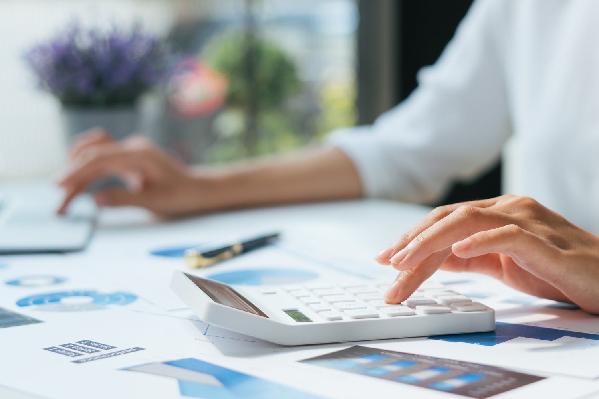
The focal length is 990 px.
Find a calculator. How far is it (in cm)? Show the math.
Position in the image: (331, 309)
Endpoints: (173, 290), (494, 319)
Span in the image = √((494 - 173)² + (319 - 290)²) = 322 px
Real span ≈ 18.3 cm
Distance = focal length × real span / span in the image = 990 × 18.3 / 322 = 56.3 cm
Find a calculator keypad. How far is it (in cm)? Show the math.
Position in the image: (373, 301)
Endpoints: (258, 290), (485, 308)
Span in the image = √((485 - 258)² + (308 - 290)²) = 228 px
Real span ≈ 13.3 cm
Distance = focal length × real span / span in the image = 990 × 13.3 / 228 = 57.8 cm
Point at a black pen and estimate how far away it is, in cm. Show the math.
Position in the image: (225, 250)
Endpoints: (185, 260), (278, 235)
Span in the image = √((278 - 185)² + (260 - 235)²) = 96 px
Real span ≈ 7.4 cm
Distance = focal length × real span / span in the image = 990 × 7.4 / 96 = 76.3 cm
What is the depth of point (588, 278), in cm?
58.5
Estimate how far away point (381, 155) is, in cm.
107.5
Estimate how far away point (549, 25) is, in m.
0.895
